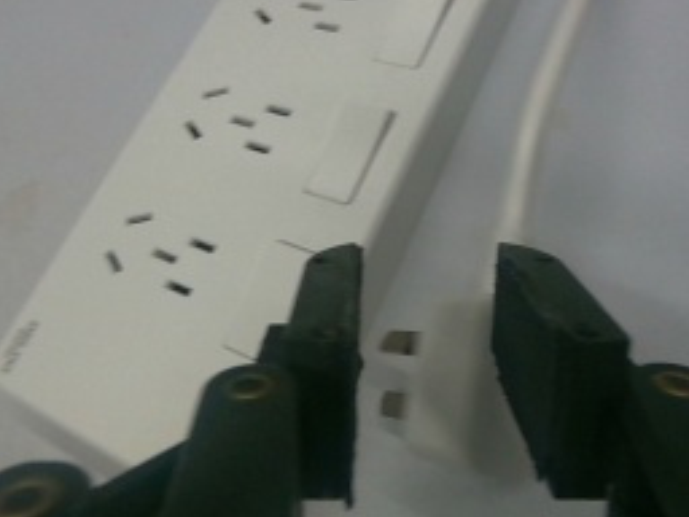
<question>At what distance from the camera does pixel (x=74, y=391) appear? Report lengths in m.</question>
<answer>I'd estimate 0.153 meters.</answer>
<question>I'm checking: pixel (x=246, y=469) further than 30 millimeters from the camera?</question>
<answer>Yes</answer>
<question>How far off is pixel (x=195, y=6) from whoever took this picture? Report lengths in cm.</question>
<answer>The depth is 23.6 centimeters.</answer>
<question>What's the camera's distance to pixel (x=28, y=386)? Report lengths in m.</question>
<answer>0.157 meters.</answer>
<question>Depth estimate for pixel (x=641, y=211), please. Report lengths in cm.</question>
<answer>Pixel (x=641, y=211) sits about 15.2 centimeters away.</answer>
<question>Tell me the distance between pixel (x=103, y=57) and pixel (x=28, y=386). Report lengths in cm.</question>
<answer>About 14.1 centimeters, straight-line.</answer>
